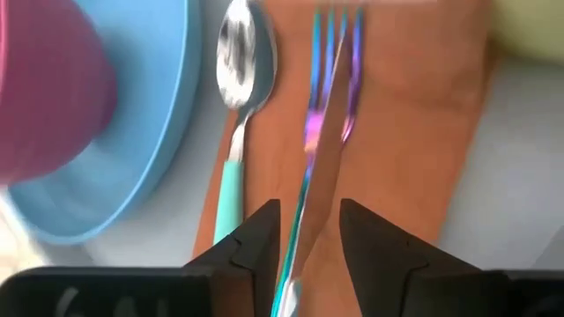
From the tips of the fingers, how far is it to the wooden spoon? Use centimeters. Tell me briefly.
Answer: I can't find the wooden spoon in this picture.
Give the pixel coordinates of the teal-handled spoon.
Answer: 240,79
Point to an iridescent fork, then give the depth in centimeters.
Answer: 330,40, 13.5 cm
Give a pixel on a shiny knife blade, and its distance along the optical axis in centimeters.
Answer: 319,167, 13.4 cm
